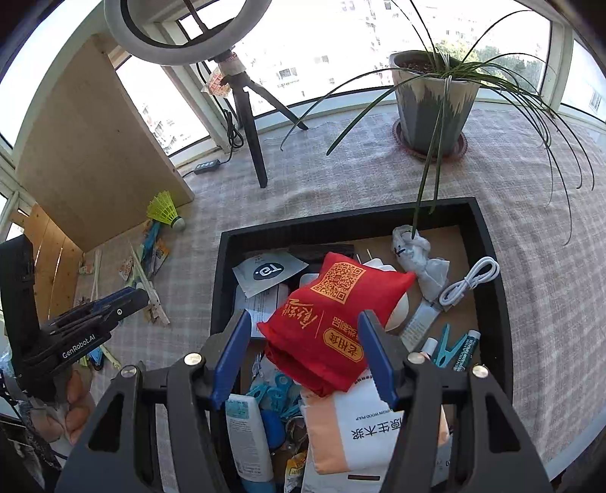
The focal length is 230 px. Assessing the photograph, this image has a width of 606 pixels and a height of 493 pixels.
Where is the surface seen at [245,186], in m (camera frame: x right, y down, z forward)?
(-0.101, -0.114, 0.385)

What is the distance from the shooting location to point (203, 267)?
1.114ft

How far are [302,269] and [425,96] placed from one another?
26.6 cm

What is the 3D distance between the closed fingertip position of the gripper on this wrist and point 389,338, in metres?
0.055

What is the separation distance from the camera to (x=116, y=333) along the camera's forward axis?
346 mm

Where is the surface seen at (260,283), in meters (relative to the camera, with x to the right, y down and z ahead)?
(-0.046, 0.033, 0.246)

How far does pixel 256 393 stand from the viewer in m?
0.221

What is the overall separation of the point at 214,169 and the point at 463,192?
0.449 m

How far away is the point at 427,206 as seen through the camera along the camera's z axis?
23.0 cm

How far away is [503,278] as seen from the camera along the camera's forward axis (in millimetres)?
211

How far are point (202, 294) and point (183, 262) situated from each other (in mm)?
80

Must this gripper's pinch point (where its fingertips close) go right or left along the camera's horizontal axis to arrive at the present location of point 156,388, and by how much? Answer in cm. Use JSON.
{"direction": "left", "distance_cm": 5.2}

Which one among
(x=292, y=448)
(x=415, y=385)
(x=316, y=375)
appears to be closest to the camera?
(x=415, y=385)

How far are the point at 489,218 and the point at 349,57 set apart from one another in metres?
0.375

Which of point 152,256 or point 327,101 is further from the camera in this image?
point 327,101

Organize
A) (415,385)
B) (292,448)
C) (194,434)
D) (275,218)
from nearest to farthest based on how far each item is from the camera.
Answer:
(194,434) < (415,385) < (292,448) < (275,218)

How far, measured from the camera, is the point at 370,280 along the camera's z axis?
171 mm

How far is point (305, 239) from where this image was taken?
0.939 ft

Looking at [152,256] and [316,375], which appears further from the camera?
[152,256]

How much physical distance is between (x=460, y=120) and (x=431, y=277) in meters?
0.219

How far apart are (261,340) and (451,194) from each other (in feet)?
1.055

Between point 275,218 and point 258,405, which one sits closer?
point 258,405

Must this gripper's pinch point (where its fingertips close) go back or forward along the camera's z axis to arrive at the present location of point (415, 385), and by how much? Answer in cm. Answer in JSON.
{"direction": "back", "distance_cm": 6.9}

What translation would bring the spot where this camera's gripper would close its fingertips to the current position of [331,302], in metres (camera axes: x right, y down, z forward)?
(0.020, 0.001, 0.040)

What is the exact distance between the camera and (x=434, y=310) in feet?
0.727

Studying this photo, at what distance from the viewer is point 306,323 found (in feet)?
0.569

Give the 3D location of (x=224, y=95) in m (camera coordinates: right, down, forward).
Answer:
(-0.122, -0.241, 0.284)
